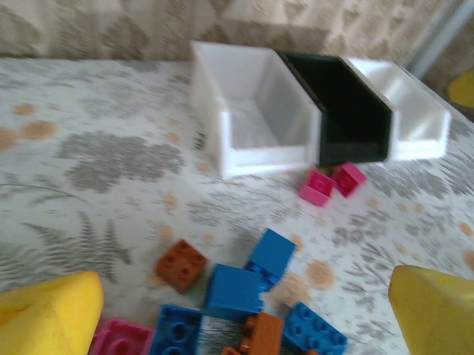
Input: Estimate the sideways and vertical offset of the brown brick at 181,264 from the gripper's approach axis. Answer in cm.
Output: left by 4.9 centimetres / down by 9.4 centimetres
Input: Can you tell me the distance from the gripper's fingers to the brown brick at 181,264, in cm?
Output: 15.4 centimetres
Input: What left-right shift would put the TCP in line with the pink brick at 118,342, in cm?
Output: left by 8.1 centimetres
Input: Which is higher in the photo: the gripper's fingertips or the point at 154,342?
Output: the gripper's fingertips
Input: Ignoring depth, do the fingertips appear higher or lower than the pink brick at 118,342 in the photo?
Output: higher
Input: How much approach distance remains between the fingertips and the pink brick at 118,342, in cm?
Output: 5.2 centimetres
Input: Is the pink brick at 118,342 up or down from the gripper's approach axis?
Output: down
